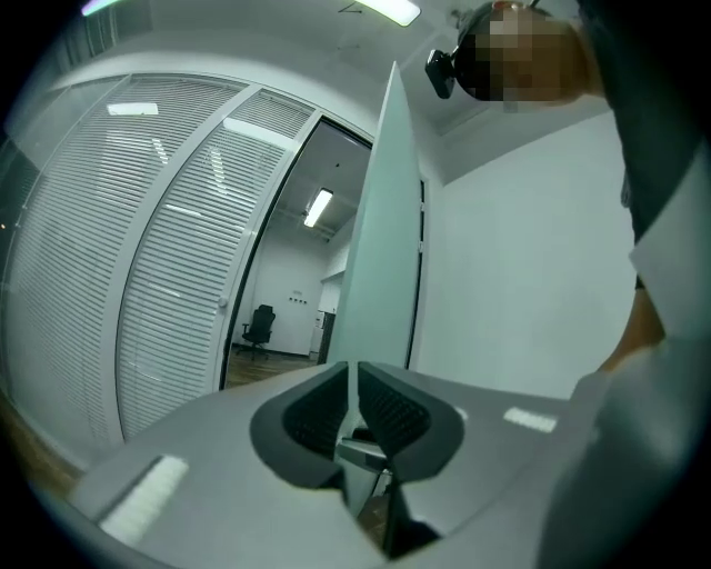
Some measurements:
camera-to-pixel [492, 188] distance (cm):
83
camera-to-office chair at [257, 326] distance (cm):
286
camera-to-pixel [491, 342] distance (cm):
67
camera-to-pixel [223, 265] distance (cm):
46
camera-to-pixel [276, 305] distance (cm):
340
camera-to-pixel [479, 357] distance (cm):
70
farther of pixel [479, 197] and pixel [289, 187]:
pixel [289, 187]
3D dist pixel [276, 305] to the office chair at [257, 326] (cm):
65
